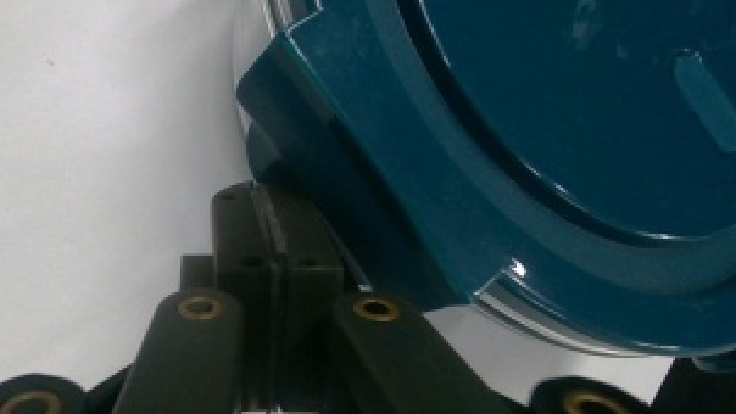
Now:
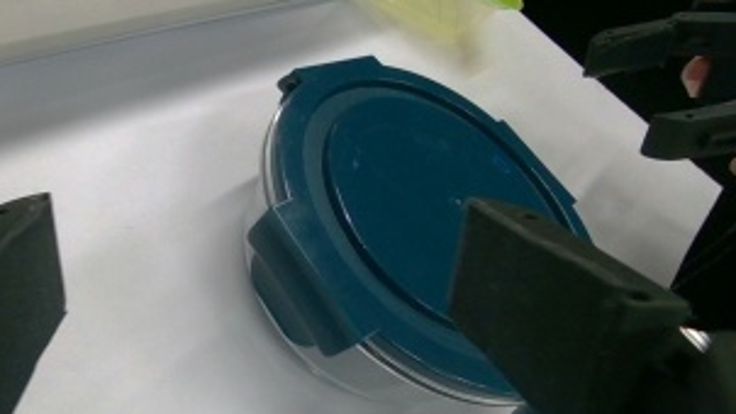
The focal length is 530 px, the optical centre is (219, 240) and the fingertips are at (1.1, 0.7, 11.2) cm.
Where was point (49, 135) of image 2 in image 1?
out of view
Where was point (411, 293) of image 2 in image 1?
[554, 188]
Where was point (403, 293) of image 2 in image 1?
[539, 190]
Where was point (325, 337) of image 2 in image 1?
[398, 284]
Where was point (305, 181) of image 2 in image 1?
out of view
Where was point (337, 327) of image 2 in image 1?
[419, 268]
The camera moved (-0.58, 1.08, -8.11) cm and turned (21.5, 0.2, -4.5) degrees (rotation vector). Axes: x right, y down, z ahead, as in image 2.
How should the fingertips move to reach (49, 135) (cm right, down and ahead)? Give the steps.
Match in image 1: out of view, so can't triangulate
Depth by eye ≈ 23.4 cm
Right of the camera = (x - centre x) · depth / focal length = (49 - 219) · 23.4 / 530 = -7.5 cm
Down from the camera = (y - centre y) · depth / focal length = (135 - 240) · 23.4 / 530 = -4.6 cm
Offset = (right, down, depth) - fingertips = (-7.5, -4.6, 23.4) - (1.1, 0.7, 11.2) = (-8.6, -5.3, 12.2) cm
Would closing now pinch that exact spot? no
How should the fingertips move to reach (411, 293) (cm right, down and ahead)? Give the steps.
Match in image 1: (554, 188)
Lens distortion: small
Without the rotation = (554, 188) rotated by (-21.5, -0.2, 4.5) degrees = (561, 419)
Parallax in x = 561 - 411 = 150 px
Pixels from centre = 561 - 219 = 342 px
Depth = (focal length · move right - pixels from centre · move ahead) / parallax = (530 · (-0.58) - 342 · (-8.11)) / 150 = (-307.4 - (-2773.62)) / 150 = 2466.22 / 150 = 16.4 cm
Right of the camera = (x - centre x) · depth / focal length = (411 - 219) · 16.4 / 530 = 5.9 cm
Down from the camera = (y - centre y) · depth / focal length = (293 - 240) · 16.4 / 530 = 1.6 cm
Offset = (right, down, depth) - fingertips = (5.9, 1.6, 16.4) - (1.1, 0.7, 11.2) = (4.8, 0.9, 5.2) cm
Would closing now pinch that exact spot? no
